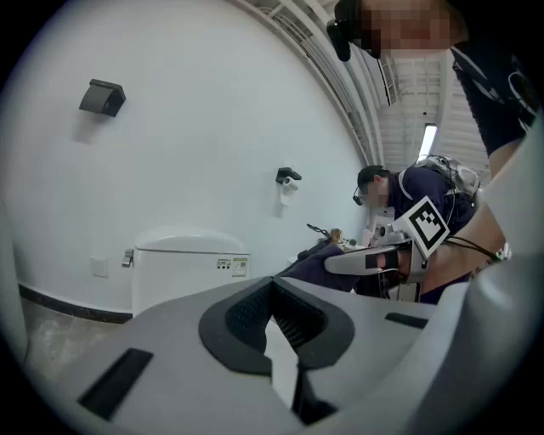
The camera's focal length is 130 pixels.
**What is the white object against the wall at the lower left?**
It is a toilet tank.

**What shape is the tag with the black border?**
Square, tilted like a diamond

**Which is closer to the camera if you compare the spot at pixel 179,276 and the spot at pixel 240,270? Return JSON.**
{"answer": "spot at pixel 179,276"}

**how far away is the tank near 183,268 from the camera in this shot
Give it in centimetres. Return JSON.**
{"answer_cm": 30.1}

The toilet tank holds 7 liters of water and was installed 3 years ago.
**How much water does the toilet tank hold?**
7 liters

**Where along the depth axis is the cloth near 317,260, counting from the camera? Give it in centimetres. Return JSON.**
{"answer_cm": 18.0}

**Work out how far the spot at pixel 319,217 is from the camera's viewpoint. Give it in centimetres. Return JSON.**
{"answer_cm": 133.7}

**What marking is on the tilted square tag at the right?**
It has a black and white blocky pattern, like a fiducial marker.

